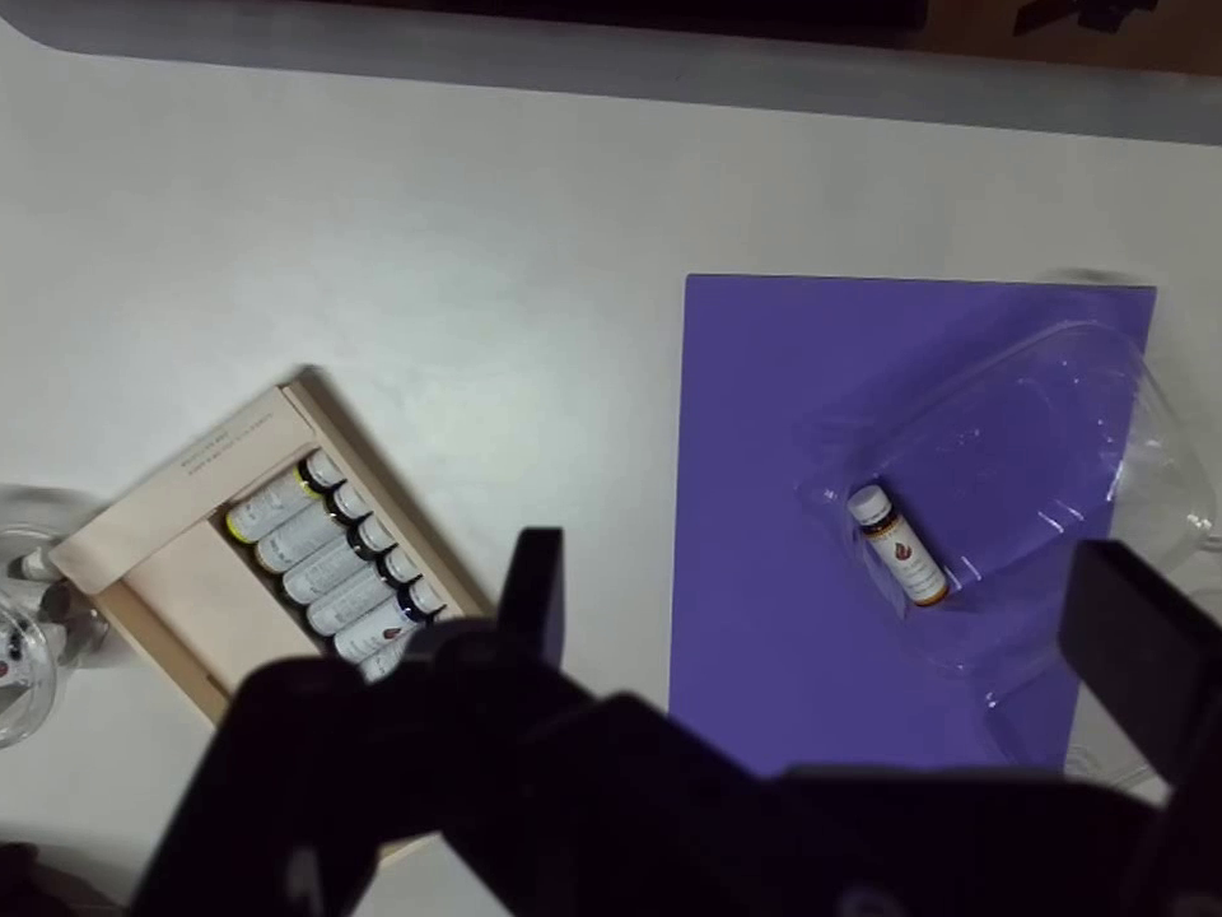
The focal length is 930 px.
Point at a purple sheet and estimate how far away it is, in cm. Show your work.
Location: (759, 395)
Edges: (676, 521), (1208, 535)
Apparent span = sqrt((1208 - 676)^2 + (535 - 521)^2) = 532 px
Physical span ≈ 31.8 cm
Distance from the camera = focal length * physical span / apparent span = 930 * 31.8 / 532 = 55.6 cm
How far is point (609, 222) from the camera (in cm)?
50.9
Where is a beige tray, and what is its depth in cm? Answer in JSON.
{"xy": [189, 484], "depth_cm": 53.2}
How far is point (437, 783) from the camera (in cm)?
11.5
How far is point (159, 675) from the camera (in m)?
0.574
